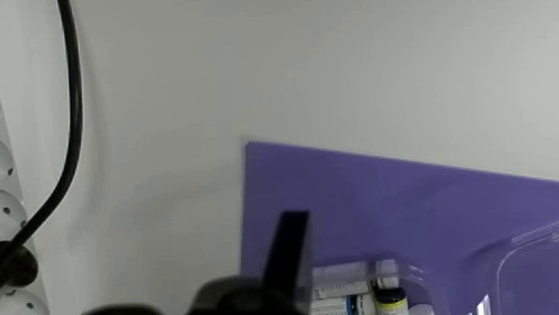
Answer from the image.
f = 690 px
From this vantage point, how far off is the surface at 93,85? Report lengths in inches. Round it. 20
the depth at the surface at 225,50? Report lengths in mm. 486
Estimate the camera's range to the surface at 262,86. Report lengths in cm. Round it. 49
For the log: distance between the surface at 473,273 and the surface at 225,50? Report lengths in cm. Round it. 25
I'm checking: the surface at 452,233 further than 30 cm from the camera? Yes
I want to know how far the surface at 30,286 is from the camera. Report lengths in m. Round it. 0.55
